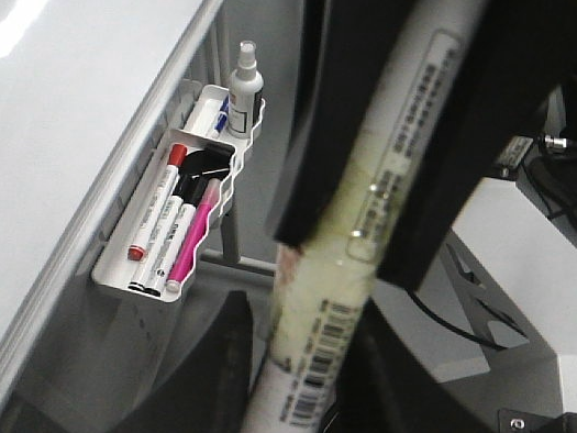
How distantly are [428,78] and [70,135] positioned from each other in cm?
34.1

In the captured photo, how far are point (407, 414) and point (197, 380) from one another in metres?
0.030

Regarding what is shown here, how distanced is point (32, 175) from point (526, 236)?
1.424 feet

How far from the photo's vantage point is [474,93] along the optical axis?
86mm

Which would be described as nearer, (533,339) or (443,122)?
(443,122)

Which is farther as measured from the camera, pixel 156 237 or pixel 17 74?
pixel 156 237

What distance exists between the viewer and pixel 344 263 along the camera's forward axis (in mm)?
90

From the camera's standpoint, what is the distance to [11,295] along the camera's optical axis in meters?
0.330

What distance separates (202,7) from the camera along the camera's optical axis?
508 millimetres

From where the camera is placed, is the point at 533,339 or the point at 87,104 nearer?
the point at 87,104

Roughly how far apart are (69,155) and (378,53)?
0.333 m

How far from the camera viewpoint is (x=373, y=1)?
0.263ft

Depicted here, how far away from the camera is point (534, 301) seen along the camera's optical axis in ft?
1.612

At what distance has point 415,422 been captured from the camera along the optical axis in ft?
0.237

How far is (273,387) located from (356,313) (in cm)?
1.9

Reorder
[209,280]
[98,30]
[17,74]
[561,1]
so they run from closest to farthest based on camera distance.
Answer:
[561,1]
[17,74]
[98,30]
[209,280]

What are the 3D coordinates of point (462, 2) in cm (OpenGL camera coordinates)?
(2.7, 3.3, -8.1)

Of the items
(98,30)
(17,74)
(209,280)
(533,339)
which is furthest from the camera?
(209,280)

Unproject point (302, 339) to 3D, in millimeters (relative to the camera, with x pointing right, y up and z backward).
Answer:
(2, -20, -93)

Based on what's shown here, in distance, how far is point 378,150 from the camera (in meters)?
0.087

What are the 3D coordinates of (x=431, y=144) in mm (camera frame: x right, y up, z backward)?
(24, 12, -91)

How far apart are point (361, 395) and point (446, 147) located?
42 millimetres

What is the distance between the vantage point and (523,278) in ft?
1.650
